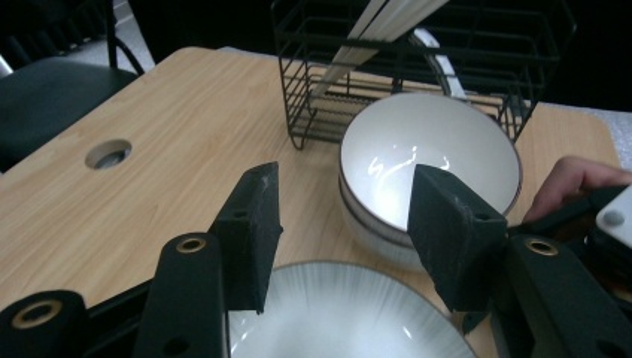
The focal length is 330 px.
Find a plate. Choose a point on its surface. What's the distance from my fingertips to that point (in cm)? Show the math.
Where the fingertips would meet: at (343, 201), depth ≈ 11.4 cm
Plate: at (418, 129), depth ≈ 22.9 cm
Forward = object depth − fingertip depth = 22.9 − 11.4 = 11.5 cm
Right of the fingertips ≈ 6.2 cm
Down from the fingertips ≈ -4.3 cm
Distance = √(forward² + right² + down²) = √(11.5² + 6.2² + (-4.3)²) = 13.8 cm
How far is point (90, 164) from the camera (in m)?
0.356
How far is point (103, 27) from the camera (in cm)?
204.4
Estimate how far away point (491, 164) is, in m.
0.212
